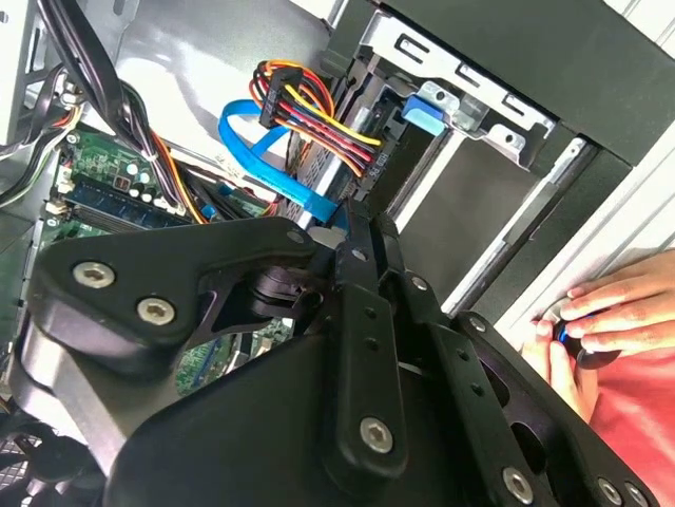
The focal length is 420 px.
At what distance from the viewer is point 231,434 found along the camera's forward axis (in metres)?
0.063

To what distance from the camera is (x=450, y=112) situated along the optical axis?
0.539ft

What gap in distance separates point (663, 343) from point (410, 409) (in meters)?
0.405

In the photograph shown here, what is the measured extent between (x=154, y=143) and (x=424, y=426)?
227 millimetres

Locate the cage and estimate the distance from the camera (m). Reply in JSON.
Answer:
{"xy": [475, 101], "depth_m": 0.168}

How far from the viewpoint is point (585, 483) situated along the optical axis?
7.8 centimetres

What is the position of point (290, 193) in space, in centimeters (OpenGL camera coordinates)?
(-1.8, 2.3, -16.8)

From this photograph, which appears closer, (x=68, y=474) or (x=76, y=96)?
(x=76, y=96)

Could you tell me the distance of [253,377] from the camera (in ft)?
0.246

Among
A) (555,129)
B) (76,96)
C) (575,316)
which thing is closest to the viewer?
(555,129)

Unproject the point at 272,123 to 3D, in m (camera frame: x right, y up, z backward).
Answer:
(-0.026, 0.053, -0.172)

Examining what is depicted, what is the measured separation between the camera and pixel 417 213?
1.021 feet

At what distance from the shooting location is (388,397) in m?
0.074

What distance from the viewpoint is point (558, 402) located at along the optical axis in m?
0.101

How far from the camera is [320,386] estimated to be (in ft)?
0.259

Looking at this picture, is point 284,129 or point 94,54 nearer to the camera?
point 94,54

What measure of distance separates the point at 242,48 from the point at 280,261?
0.235m

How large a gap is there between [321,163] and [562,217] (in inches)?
4.48
